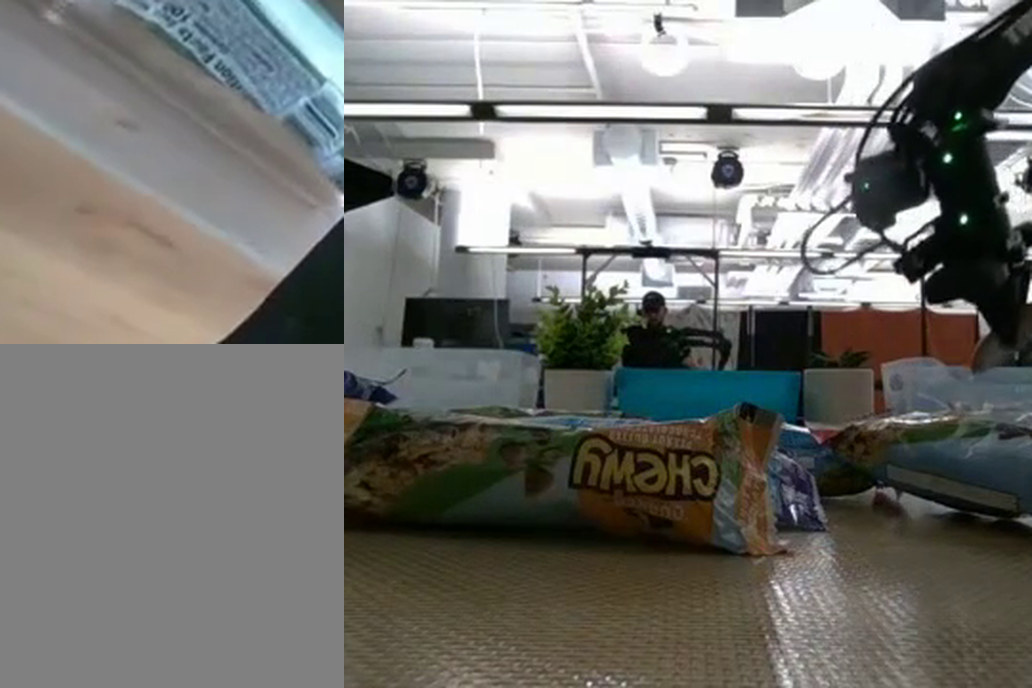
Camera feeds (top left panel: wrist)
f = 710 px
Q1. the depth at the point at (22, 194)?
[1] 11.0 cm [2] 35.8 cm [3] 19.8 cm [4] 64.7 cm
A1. 3

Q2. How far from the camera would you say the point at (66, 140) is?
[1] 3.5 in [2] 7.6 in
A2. 2

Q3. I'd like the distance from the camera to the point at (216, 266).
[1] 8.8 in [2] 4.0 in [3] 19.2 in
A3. 1

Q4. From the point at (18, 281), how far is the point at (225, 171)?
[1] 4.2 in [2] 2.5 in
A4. 2

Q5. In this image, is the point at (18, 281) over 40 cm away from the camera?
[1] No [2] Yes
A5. 1

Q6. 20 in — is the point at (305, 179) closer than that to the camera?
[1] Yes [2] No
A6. 1

